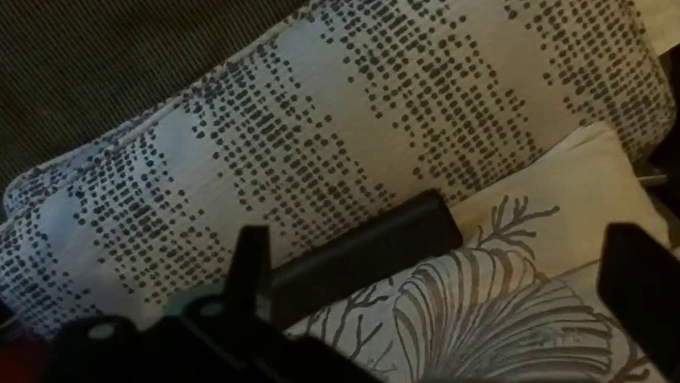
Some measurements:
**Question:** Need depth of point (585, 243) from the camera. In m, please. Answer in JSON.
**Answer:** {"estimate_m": 0.461}

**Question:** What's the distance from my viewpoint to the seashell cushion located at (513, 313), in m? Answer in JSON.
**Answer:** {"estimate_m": 0.438}

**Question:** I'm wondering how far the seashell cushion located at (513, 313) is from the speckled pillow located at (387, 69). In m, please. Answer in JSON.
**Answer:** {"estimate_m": 0.194}

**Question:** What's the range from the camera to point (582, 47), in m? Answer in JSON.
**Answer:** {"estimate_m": 0.462}

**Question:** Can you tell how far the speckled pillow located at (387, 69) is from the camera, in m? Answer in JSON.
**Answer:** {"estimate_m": 0.445}

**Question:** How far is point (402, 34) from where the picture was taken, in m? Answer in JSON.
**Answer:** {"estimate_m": 0.443}

